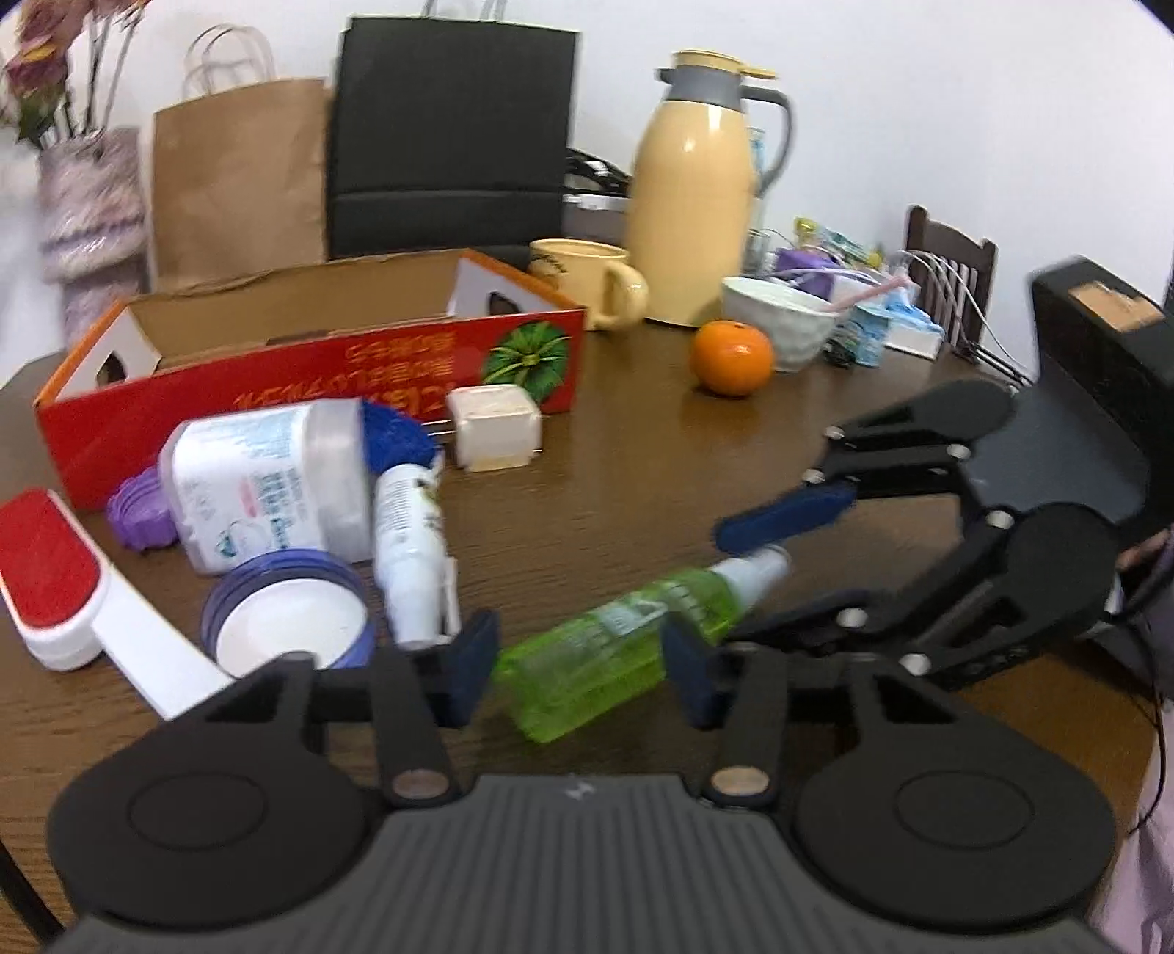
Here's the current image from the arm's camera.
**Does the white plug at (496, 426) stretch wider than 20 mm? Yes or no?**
yes

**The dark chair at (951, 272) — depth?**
about 85 cm

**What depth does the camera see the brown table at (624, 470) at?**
about 31 cm

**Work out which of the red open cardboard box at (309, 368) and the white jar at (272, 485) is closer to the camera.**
the white jar

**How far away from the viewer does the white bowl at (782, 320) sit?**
about 44 cm

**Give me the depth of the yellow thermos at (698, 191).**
about 49 cm

